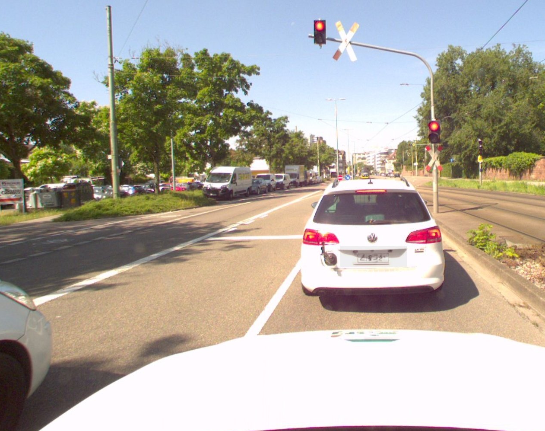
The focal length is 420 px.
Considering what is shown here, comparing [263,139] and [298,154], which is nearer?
[263,139]

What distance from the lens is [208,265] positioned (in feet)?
25.3

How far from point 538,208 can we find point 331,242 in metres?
10.8

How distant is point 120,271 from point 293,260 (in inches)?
110

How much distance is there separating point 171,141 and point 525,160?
2876 cm

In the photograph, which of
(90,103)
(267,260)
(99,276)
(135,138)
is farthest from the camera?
(90,103)

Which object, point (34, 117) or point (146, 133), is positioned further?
point (34, 117)

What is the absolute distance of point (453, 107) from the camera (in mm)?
50681

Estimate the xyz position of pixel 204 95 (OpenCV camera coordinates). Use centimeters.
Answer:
(-502, -929, 3378)

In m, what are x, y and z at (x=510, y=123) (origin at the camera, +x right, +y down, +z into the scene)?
(27.74, -10.44, 43.81)

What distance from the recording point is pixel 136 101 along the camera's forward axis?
961 inches

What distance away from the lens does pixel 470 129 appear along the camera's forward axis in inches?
1854

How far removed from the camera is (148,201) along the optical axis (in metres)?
24.1

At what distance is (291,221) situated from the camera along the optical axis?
45.3 feet

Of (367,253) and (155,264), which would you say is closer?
(367,253)

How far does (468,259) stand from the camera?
6881 mm

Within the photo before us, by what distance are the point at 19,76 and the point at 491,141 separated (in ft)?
145

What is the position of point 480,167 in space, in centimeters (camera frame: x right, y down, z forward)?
(2563, -567, 4752)

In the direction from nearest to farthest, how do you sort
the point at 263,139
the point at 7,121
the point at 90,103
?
the point at 7,121, the point at 263,139, the point at 90,103

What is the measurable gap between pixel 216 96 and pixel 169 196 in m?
11.1

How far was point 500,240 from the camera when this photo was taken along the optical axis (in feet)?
24.6

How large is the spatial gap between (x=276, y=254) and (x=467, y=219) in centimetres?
588

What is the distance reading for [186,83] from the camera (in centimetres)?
2669
